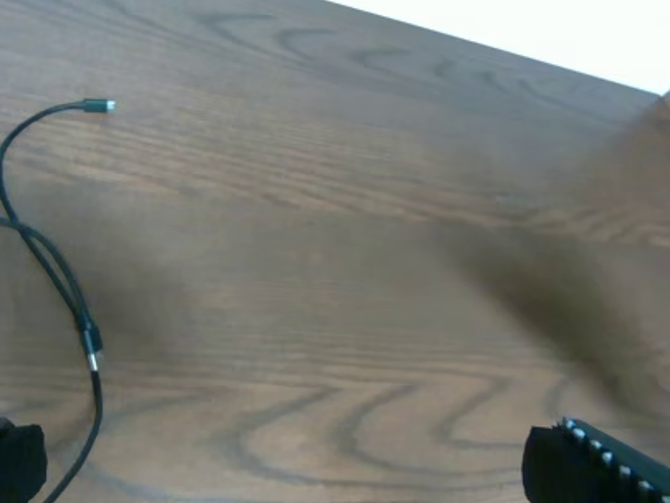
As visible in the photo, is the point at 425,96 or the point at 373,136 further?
the point at 425,96

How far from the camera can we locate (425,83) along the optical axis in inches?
28.95

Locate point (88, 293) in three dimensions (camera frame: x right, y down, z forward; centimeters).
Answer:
(-18.7, 3.2, 39.2)

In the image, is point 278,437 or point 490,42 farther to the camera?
point 490,42

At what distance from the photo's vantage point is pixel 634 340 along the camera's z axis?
66.1 centimetres

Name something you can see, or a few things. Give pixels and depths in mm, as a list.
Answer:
- small metal plug (100, 108): 476 mm

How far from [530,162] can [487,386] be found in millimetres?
357

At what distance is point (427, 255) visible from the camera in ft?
1.89

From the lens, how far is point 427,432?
46.9 cm

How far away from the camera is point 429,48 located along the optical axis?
2.569 feet

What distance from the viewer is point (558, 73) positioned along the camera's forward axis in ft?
3.03

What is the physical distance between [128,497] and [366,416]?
7.77 inches

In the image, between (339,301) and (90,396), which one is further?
(339,301)

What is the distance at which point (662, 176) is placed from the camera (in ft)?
2.97

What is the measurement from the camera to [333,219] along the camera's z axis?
0.54 m

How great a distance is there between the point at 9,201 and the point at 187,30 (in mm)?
290

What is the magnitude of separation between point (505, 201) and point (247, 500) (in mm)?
476

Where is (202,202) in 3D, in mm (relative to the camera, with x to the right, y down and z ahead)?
(-121, -44, 481)
